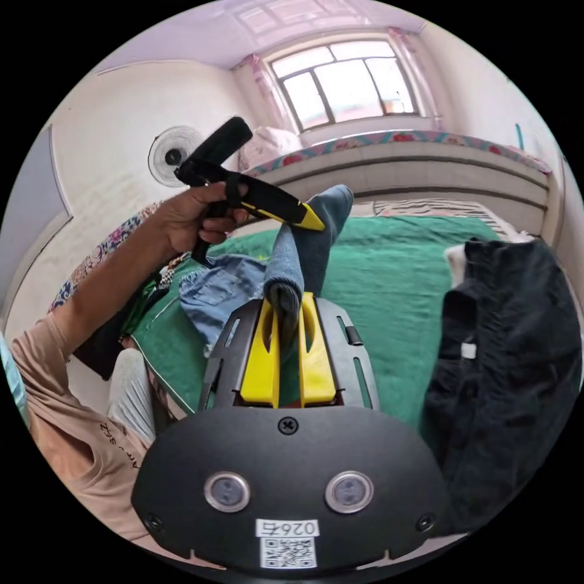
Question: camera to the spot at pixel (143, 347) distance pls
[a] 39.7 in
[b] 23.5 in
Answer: b

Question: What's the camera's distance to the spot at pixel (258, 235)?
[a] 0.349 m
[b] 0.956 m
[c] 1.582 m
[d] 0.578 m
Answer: b

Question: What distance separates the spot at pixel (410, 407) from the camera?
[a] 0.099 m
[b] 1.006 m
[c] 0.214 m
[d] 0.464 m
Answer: c

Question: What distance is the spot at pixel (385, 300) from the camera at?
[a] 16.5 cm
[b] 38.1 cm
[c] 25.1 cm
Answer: b

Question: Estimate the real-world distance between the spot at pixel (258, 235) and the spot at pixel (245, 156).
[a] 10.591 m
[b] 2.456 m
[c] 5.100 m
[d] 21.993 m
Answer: b

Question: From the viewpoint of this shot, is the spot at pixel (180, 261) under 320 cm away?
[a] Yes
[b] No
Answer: a

